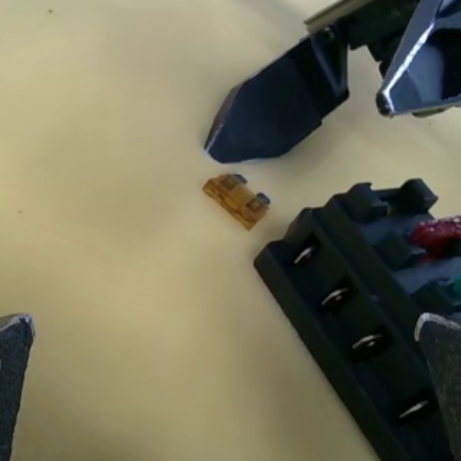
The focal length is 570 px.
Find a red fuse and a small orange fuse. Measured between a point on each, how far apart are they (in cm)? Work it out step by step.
Red fuse: pixel (434, 235), depth ≈ 15.3 cm
Small orange fuse: pixel (248, 206), depth ≈ 17.3 cm
Offset across the image ≈ 4.9 cm
Depth offset = 17.3 - 15.3 = 2.0 cm
Distance = √(offset across the image² + depth offset²) = √(4.9² + 2.0²) = 5.3 cm
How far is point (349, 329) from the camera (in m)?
0.151
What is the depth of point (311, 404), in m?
0.148
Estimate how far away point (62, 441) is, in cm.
10.9
